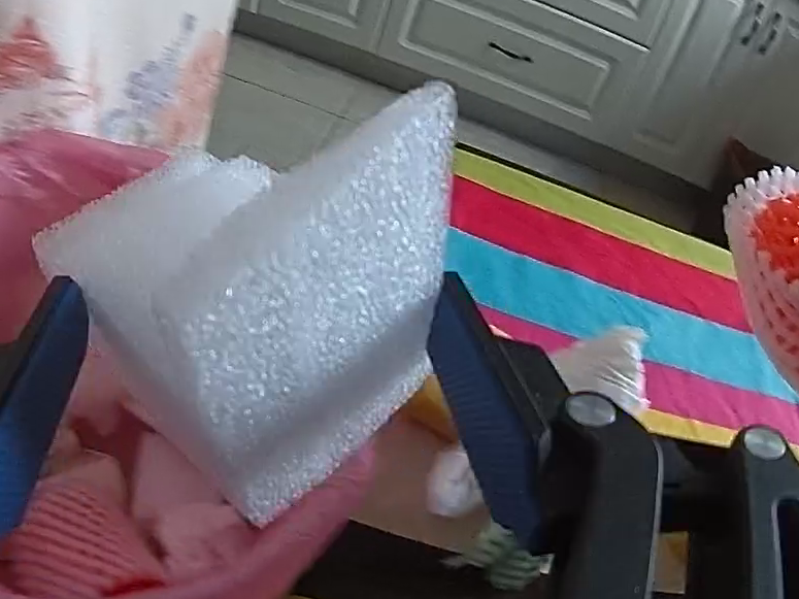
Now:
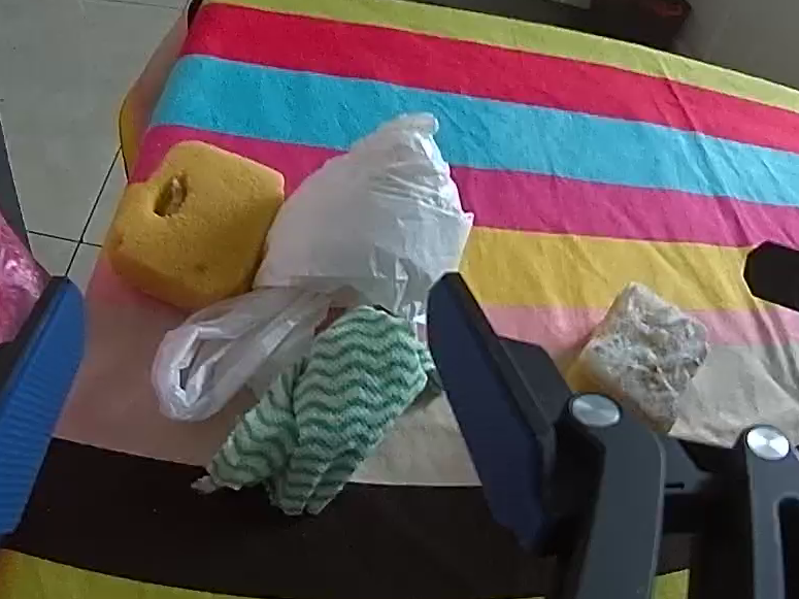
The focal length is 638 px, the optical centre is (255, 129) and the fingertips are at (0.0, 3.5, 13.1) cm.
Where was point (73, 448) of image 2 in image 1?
[358, 527]
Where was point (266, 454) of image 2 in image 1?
[501, 544]
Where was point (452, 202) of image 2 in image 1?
[639, 390]
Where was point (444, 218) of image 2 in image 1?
[633, 400]
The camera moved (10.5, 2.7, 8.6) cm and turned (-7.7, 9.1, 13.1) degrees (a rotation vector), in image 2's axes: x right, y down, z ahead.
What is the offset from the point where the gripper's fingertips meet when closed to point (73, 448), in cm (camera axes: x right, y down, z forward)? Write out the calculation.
Same point in image 1: (358, 527)
Lens distortion: too large to triangulate
Depth by eye ≈ 19.5 cm
Right of the camera ≈ -6.3 cm
Down from the camera ≈ 11.1 cm
From the fingertips = (right, down, depth) - fingertips = (-6.3, 11.1, 19.5) - (0.0, 3.5, 13.1) = (-6.3, 7.6, 6.4) cm
Would closing now pinch that exact spot? no
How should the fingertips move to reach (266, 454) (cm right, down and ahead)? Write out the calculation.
Same point in image 1: (501, 544)
Lens distortion: too large to triangulate
Depth by eye ≈ 18.0 cm
Right of the camera ≈ 0.3 cm
Down from the camera ≈ 10.1 cm
From the fingertips = (right, down, depth) - fingertips = (0.3, 10.1, 18.0) - (0.0, 3.5, 13.1) = (0.3, 6.6, 4.9) cm
Would closing now pinch that exact spot? no
